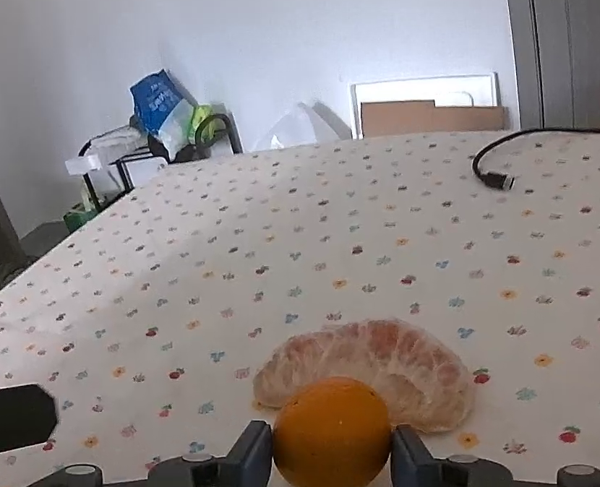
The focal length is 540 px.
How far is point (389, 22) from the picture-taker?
1540mm

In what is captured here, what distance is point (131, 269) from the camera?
36.8cm

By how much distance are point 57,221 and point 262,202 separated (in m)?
2.432

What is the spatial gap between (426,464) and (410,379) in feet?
0.314

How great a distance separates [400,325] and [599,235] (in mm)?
141

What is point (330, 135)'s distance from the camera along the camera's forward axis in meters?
1.658

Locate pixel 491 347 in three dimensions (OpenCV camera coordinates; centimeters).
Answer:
(8.0, 4.2, 21.2)

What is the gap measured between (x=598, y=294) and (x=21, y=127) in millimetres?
2648

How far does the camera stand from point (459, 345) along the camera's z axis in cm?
21.8

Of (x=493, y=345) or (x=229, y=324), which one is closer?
(x=493, y=345)

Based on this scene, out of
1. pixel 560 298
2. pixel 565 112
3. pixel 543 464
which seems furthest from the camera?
pixel 565 112

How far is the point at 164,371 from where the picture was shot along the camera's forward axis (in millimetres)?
255

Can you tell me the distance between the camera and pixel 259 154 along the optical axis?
53.3 centimetres

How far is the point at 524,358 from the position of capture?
200 millimetres

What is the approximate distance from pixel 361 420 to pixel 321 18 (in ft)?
5.481

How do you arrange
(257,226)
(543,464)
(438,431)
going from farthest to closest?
(257,226) > (438,431) > (543,464)

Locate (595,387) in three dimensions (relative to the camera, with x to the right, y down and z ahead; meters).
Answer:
(0.111, 0.052, 0.176)

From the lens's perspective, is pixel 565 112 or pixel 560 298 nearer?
pixel 560 298

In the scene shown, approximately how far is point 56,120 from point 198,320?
2291 mm

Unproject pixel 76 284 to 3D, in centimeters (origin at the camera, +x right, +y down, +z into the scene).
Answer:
(-16.5, 2.7, 37.2)

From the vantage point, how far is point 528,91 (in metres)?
1.464

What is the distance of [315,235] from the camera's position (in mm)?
338

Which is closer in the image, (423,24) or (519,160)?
(519,160)
